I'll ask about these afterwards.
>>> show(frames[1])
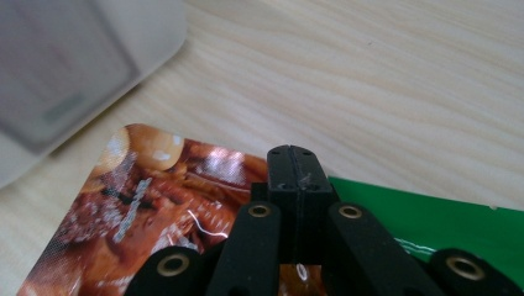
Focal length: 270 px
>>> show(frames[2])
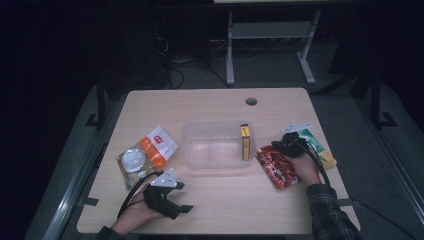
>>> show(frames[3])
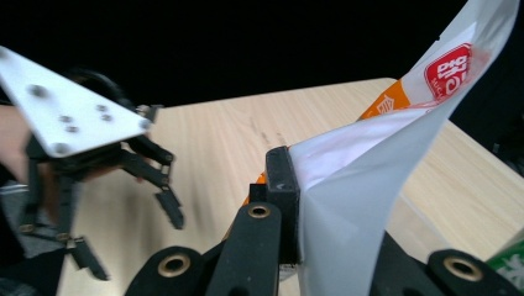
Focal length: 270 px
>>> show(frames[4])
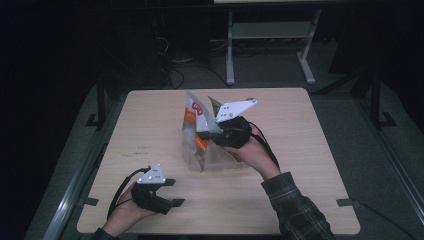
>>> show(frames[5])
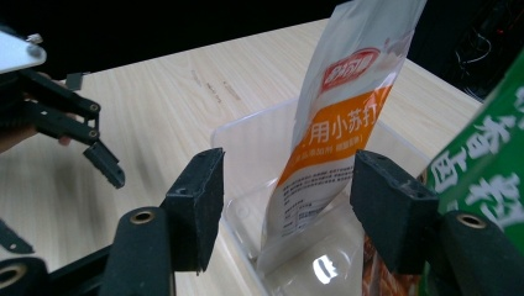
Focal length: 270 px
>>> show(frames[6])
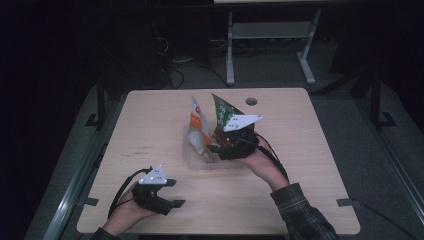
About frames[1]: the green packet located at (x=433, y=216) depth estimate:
11 centimeters
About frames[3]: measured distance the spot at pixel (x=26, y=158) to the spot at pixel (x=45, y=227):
5 centimeters
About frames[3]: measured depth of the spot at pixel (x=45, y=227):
19 centimeters
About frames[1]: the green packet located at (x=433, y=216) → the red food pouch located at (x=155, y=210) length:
11 centimeters
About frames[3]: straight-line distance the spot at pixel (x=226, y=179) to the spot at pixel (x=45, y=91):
23 centimeters
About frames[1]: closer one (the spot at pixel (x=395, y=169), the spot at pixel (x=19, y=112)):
the spot at pixel (x=19, y=112)
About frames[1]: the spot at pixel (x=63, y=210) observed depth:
11 centimeters
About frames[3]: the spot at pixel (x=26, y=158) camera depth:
19 centimeters
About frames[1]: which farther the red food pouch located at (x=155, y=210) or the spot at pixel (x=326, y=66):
the spot at pixel (x=326, y=66)
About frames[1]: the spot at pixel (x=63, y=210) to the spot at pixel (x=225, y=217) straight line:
8 centimeters
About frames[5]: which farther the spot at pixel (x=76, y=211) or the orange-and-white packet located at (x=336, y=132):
the spot at pixel (x=76, y=211)
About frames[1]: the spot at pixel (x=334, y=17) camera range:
17 centimeters
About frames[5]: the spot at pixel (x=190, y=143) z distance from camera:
32 centimeters
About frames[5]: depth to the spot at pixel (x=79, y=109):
21 centimeters
